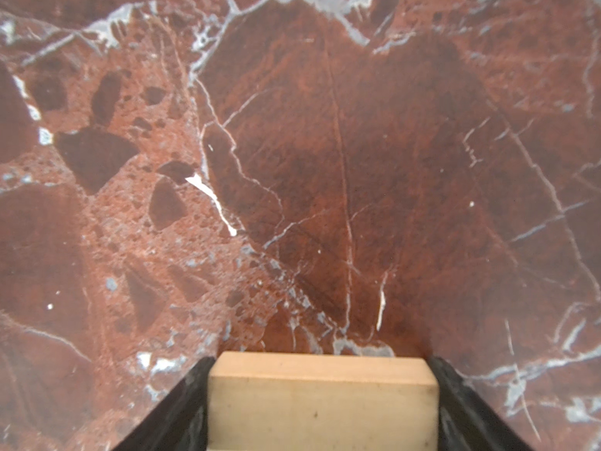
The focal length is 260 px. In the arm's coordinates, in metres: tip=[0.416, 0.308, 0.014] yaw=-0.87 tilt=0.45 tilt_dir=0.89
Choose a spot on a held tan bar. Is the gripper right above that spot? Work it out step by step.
Held tan bar: pixel (322, 401)
Where the gripper would land: (315, 370)
Error right in the image ≈ 0.004 m
Error up in the image ≈ -0.003 m
Image right, in the arm's axes = (cos(yaw), sin(yaw)) = (cos(-0.87), sin(-0.87)) = (0.645, -0.764)
Image up, in the arm's axes = (-sin(yaw), cos(yaw)) = (0.764, 0.645)
Move = error right × image right + error up × image up = 0.004 × (0.645, -0.764) + (-0.003) × (0.764, 0.645) = (0.000, -0.005) m
Target = tip + move = (0.416, 0.308) + (0.000, -0.005) = (0.416, 0.303) m
Length of the move = √(0.000² + (-0.005)²) = 0.005 m
Lined up (within 0.02 m)? 0.005 < 0.02, so yes
